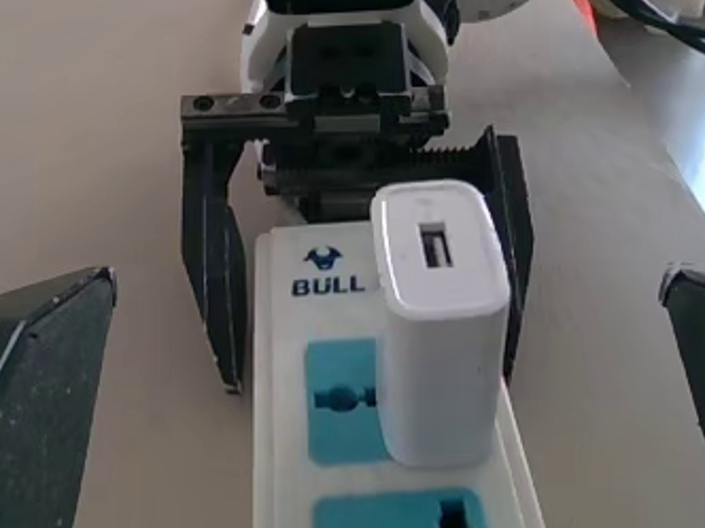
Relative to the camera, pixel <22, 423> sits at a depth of 7.4 centimetres.
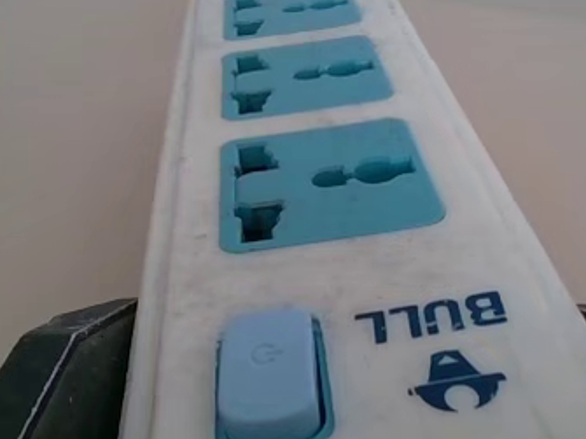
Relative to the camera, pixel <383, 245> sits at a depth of 8.8 centimetres.
